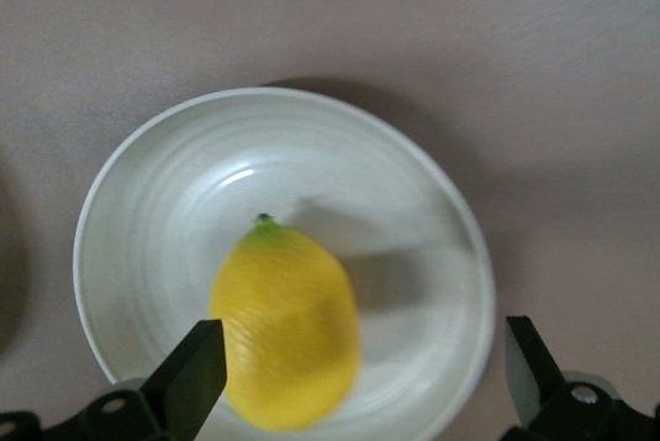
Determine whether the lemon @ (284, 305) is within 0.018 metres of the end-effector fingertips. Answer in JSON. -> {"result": false}
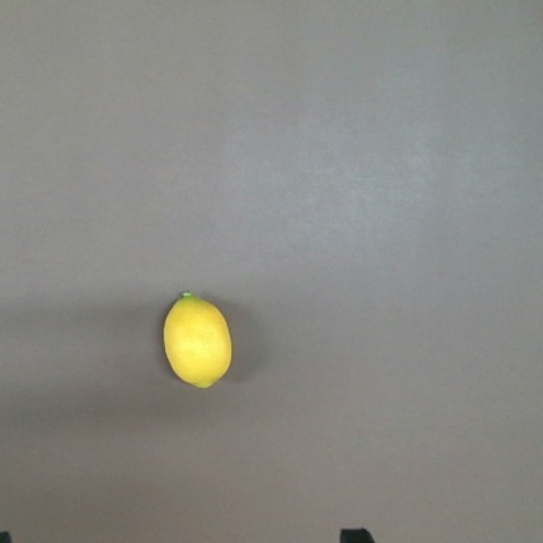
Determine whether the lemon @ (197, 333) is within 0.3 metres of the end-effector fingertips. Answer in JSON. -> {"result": false}
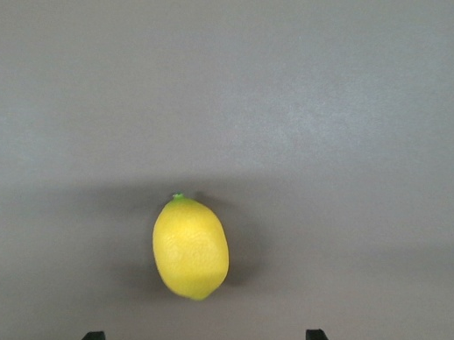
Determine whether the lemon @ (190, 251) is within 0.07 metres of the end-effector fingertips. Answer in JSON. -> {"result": false}
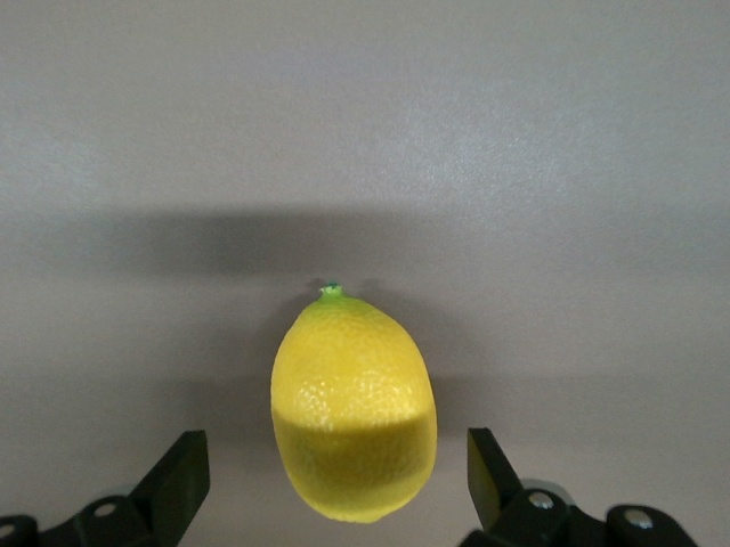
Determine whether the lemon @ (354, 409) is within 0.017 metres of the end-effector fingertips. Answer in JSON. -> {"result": false}
